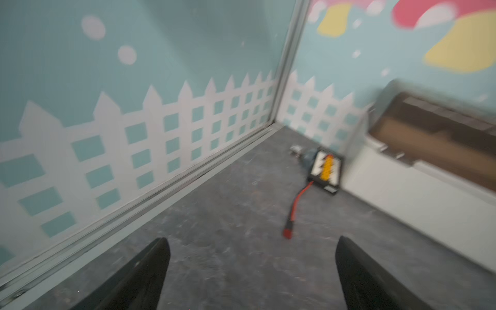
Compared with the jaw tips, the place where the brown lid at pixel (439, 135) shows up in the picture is higher.
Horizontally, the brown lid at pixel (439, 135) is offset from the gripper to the right.
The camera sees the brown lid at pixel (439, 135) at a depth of 0.28 m.
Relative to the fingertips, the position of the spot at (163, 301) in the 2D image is lower.
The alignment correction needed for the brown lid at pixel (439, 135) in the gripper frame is 0.31 m right and 0.02 m down.
